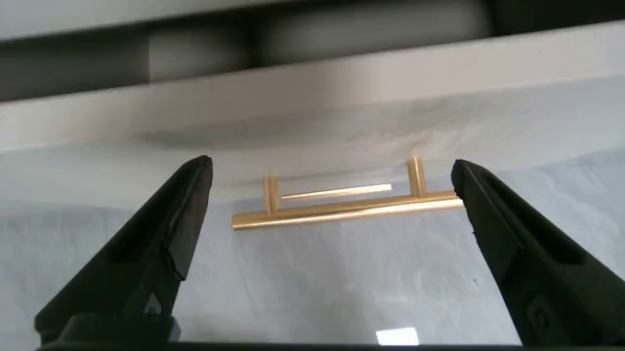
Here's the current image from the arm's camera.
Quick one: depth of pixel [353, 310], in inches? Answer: About 11.1in.
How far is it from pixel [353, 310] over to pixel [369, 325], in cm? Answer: Roughly 1.8cm in a straight line.
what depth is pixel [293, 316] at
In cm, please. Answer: I'd estimate 28.5cm.
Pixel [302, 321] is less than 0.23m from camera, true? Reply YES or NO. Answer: NO
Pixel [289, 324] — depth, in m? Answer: About 0.283m.
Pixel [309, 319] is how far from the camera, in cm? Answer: Estimated at 28.3cm.
